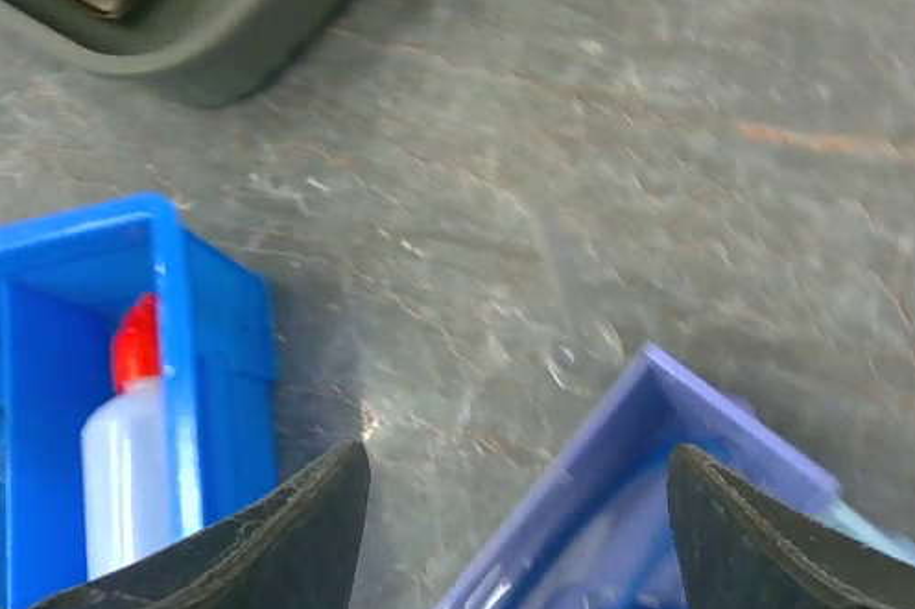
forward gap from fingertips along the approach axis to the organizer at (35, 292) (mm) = 143
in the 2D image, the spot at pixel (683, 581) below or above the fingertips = below
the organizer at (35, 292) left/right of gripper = left
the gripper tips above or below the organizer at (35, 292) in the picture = below
